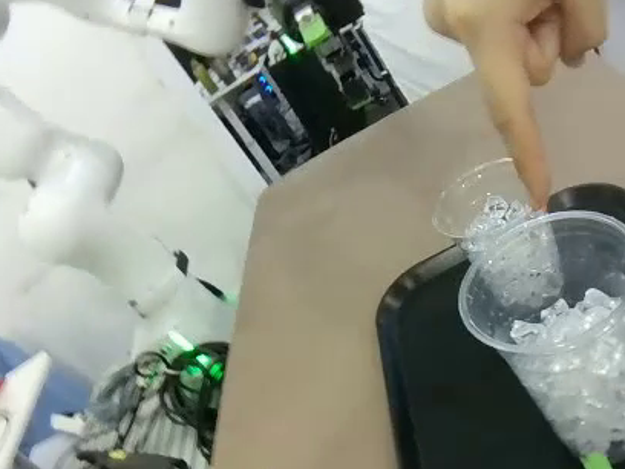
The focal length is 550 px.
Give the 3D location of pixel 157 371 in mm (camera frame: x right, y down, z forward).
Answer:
(-247, 208, 821)

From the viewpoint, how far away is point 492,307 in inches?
10.64

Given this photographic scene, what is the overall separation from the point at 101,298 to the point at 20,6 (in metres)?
1.260

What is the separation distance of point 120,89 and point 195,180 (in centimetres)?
43.3

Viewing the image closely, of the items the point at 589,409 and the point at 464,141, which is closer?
the point at 589,409

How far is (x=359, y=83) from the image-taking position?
0.567 meters

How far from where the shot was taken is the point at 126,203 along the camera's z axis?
200.1 cm

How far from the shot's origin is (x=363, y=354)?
1.657ft

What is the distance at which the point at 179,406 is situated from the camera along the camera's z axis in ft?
2.560

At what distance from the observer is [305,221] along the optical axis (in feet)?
2.599

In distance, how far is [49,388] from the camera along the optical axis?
222.5 centimetres

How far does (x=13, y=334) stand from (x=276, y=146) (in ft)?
7.300

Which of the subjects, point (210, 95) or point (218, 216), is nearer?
point (218, 216)

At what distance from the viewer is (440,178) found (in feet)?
2.198

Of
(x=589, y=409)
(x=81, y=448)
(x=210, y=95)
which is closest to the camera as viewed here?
(x=589, y=409)

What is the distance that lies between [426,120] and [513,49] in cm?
61.6

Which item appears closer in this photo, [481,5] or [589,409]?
[481,5]

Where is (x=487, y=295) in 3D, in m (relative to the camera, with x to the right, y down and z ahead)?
(0.090, 0.030, 0.271)

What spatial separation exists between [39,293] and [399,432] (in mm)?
2269

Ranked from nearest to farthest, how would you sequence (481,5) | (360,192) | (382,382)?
(481,5) < (382,382) < (360,192)

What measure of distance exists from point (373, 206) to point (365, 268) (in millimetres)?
128

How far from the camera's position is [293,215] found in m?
0.826

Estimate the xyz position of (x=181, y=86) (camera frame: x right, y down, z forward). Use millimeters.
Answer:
(-482, -541, 1934)
